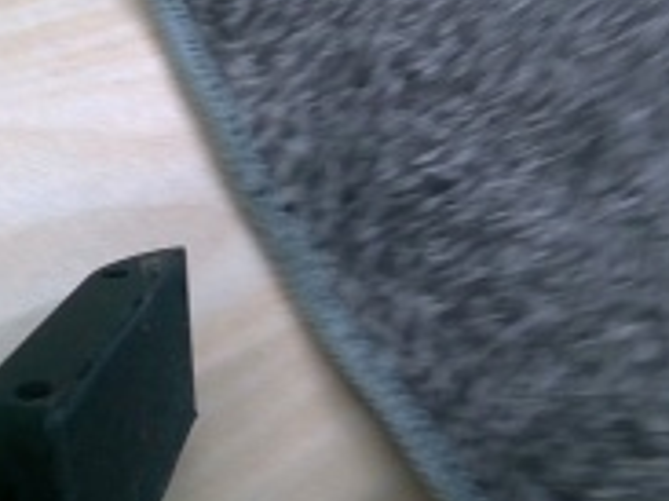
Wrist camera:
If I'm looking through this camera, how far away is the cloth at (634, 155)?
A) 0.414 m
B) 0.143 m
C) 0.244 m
B

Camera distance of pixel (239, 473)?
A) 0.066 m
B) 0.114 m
B

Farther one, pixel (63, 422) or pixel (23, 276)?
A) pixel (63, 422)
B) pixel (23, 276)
B

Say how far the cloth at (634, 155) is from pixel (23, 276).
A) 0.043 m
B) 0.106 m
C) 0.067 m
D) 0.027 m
B

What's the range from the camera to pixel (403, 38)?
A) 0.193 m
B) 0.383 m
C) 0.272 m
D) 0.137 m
D

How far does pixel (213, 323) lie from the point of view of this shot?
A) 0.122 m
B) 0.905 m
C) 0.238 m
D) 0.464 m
A

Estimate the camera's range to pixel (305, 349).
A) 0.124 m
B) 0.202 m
A

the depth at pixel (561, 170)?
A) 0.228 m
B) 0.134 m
B

